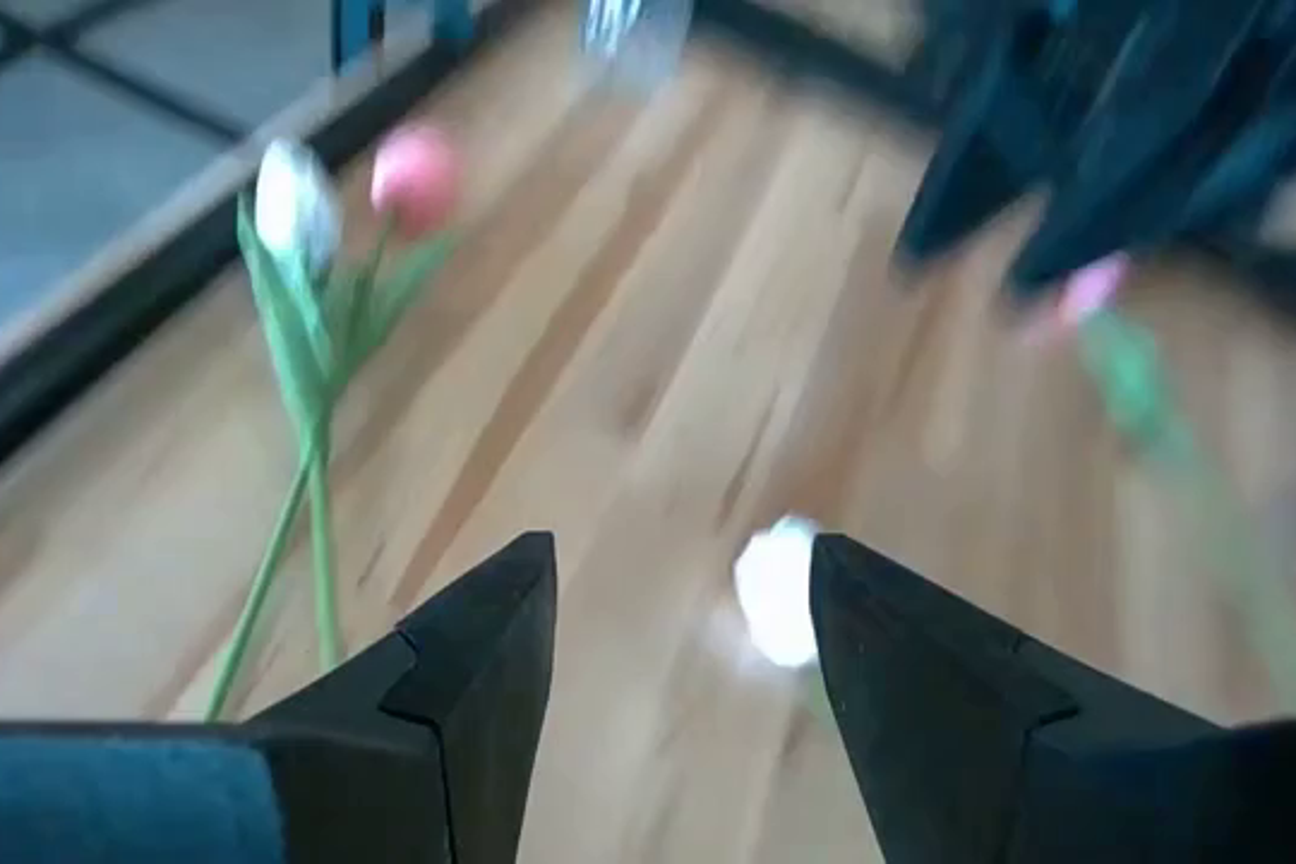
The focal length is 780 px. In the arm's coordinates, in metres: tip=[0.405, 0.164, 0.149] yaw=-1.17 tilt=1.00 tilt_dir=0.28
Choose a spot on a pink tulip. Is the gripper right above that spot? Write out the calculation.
Pink tulip: pixel (411, 169)
Going straight down, the gripper lands at: (553, 813)
Gap right in the image ≈ -0.083 m
Gap up in the image ≈ 0.253 m
Image right, in the arm's axes = (cos(yaw), sin(yaw)) = (cos(-1.17), sin(-1.17)) = (0.390, -0.921)
Image up, in the arm's axes = (-sin(yaw), cos(yaw)) = (0.921, 0.390)
Move = gap right × image right + gap up × image up = -0.083 × (0.390, -0.921) + 0.253 × (0.921, 0.390) = (0.201, 0.175) m
Goal = tip + move = (0.405, 0.164) + (0.201, 0.175) = (0.606, 0.339) m
Distance to move = √(0.201² + 0.175²) = 0.267 m
Lined up (within 0.02 m)? 0.267 ≥ 0.02, so no
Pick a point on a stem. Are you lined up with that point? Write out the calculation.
Stem: pixel (298, 478)
Going straight down, the gripper lands at: (553, 813)
Gap right in the image ≈ -0.099 m
Gap up in the image ≈ 0.105 m
Image right, in the arm's axes = (cos(yaw), sin(yaw)) = (cos(-1.17), sin(-1.17)) = (0.390, -0.921)
Image up, in the arm's axes = (-sin(yaw), cos(yaw)) = (0.921, 0.390)
Move = gap right × image right + gap up × image up = -0.099 × (0.390, -0.921) + 0.105 × (0.921, 0.390) = (0.058, 0.132) m
Goal = tip + move = (0.405, 0.164) + (0.058, 0.132) = (0.463, 0.296) m
Distance to move = √(0.058² + 0.132²) = 0.144 m
Lined up (within 0.02 m)? 0.144 ≥ 0.02, so no
